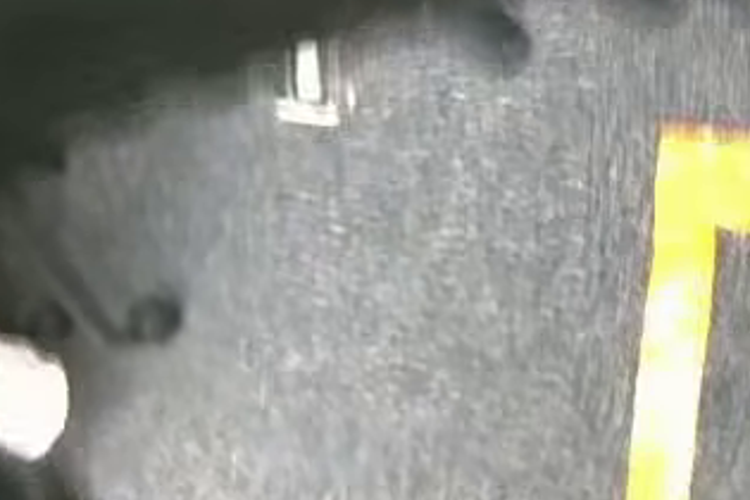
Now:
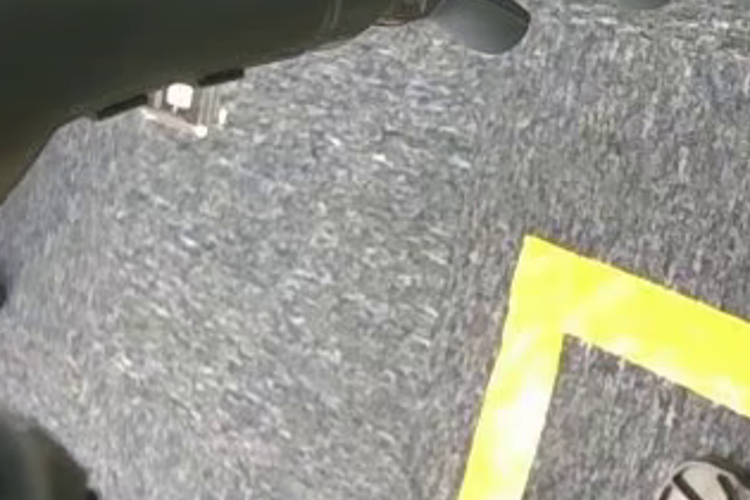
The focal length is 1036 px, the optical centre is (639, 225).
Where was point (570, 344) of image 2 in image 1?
[723, 238]
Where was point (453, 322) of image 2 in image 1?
[601, 244]
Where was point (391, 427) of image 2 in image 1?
[556, 365]
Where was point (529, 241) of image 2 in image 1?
[665, 143]
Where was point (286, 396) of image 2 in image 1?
[450, 357]
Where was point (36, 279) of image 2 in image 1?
[205, 295]
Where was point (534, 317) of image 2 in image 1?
[681, 219]
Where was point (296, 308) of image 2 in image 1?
[447, 268]
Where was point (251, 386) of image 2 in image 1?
[415, 356]
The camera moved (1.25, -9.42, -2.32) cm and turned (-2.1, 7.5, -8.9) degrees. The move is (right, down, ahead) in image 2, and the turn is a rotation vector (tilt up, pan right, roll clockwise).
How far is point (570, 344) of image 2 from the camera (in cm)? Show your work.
Match in image 1: (723, 238)
Lens distortion: small
With the camera's turn undone = (723, 238) rotated by (2.1, -7.5, 8.9) degrees = (588, 202)
Shift in y = 202 - 344 = -142 px
Pixels from centre = 202 - 225 = -23 px
Depth = (focal length × move down - pixels from centre × move ahead) / shift = (1036 × (-9.42) - (-23) × (-2.32)) / (-142) = (-9759.12 - 53.36) / (-142) = -9812.48 / (-142) = 69.1 cm
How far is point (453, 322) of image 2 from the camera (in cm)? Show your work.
Match in image 1: (601, 244)
Lens distortion: small
With the camera's turn undone = (601, 244) rotated by (2.1, -7.5, 8.9) degrees = (465, 189)
Shift in y = 189 - 322 = -133 px
Pixels from centre = 189 - 225 = -36 px
Depth = (focal length × move down - pixels from centre × move ahead) / shift = (1036 × (-9.42) - (-36) × (-2.32)) / (-133) = (-9759.12 - 83.52) / (-133) = -9842.64 / (-133) = 74.0 cm
